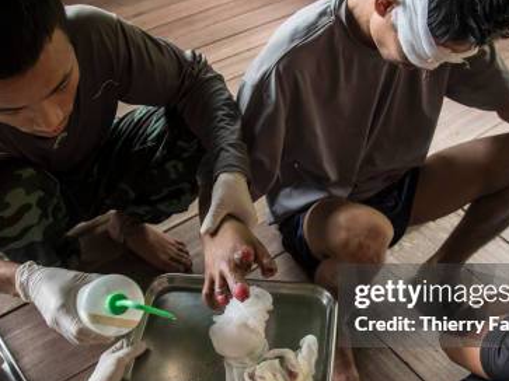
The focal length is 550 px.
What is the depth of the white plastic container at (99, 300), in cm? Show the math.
Endpoints: (75, 301), (144, 301)
Real span ≈ 13.5 cm
Span in pixels = 144 - 75 = 69 px
Depth = focal length * real span / span in pixels = 550 * 13.5 / 69 = 107.6 cm
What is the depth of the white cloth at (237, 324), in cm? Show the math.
Endpoints: (251, 286), (251, 359)
Real span ≈ 16.3 cm
Span in pixels = 359 - 286 = 73 px
Depth = focal length * real span / span in pixels = 550 * 16.3 / 73 = 122.8 cm
